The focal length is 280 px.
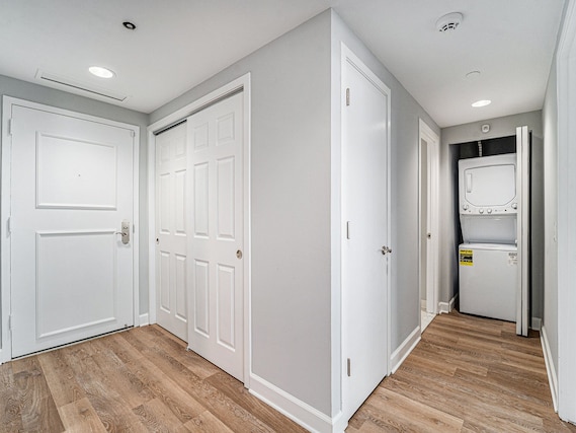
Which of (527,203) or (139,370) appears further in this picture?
(527,203)

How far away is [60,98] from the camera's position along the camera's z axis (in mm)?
2500

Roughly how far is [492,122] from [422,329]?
2.51 m

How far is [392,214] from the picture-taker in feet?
7.30

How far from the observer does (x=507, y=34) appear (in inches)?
69.0

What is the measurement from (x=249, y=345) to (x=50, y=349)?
1936 mm

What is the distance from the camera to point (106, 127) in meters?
2.77

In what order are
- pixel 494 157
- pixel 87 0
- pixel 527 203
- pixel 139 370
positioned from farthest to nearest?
pixel 494 157 → pixel 527 203 → pixel 139 370 → pixel 87 0

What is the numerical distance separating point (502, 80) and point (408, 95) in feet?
2.37

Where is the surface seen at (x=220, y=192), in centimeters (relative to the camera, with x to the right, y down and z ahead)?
(-53, -19, 218)

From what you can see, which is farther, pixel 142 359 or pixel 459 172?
pixel 459 172

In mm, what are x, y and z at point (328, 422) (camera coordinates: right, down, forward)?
(213, 1091, 1480)

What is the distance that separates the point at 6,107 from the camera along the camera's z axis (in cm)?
224

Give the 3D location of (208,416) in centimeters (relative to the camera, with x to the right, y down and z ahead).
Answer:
(-48, 119, 165)

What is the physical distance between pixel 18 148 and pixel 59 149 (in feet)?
0.89

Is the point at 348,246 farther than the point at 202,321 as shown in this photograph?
No

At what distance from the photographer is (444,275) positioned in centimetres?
361

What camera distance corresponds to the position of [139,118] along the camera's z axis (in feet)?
9.96

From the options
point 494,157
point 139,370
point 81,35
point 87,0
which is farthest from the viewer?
point 494,157

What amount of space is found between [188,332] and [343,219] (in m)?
1.85

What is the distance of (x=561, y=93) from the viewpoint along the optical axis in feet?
5.61

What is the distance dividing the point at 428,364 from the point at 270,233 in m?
1.75

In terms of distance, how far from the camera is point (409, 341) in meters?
2.54
